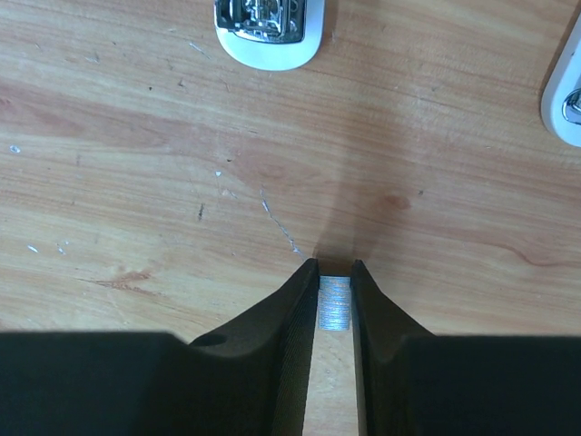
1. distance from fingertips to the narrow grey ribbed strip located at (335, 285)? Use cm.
0.8
